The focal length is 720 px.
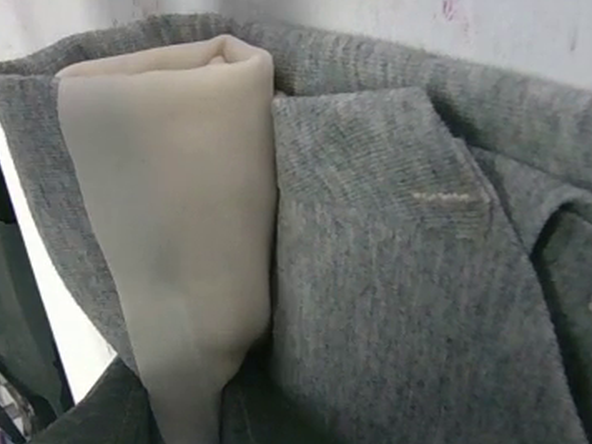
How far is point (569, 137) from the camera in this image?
0.078m

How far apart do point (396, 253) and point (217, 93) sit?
1.23 inches

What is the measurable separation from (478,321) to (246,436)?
0.033 m

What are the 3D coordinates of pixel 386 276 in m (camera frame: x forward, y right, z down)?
(0.093, 0.011, 0.007)

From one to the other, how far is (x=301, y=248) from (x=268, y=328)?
0.061 ft

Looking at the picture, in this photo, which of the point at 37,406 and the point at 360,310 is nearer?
the point at 360,310

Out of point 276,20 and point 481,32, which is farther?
point 276,20

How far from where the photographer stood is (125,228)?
0.332 feet

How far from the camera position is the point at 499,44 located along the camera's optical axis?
83mm

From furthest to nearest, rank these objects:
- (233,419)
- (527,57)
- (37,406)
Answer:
1. (37,406)
2. (233,419)
3. (527,57)

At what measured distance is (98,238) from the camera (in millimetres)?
103

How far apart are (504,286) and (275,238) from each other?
0.129 feet

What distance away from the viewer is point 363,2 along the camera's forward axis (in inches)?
3.77

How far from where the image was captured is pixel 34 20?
0.178m

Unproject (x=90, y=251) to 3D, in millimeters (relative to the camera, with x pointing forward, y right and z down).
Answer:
(105, -31, 4)

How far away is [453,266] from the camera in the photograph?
86 millimetres

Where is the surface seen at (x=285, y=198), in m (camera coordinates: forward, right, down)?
(0.104, -0.002, -0.003)

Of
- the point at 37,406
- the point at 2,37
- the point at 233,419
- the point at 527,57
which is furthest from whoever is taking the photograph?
the point at 37,406

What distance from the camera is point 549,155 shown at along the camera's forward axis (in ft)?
0.262

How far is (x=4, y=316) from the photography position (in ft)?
1.069

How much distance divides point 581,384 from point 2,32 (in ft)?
0.579

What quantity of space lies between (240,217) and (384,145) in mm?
25

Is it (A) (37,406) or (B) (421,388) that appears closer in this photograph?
(B) (421,388)
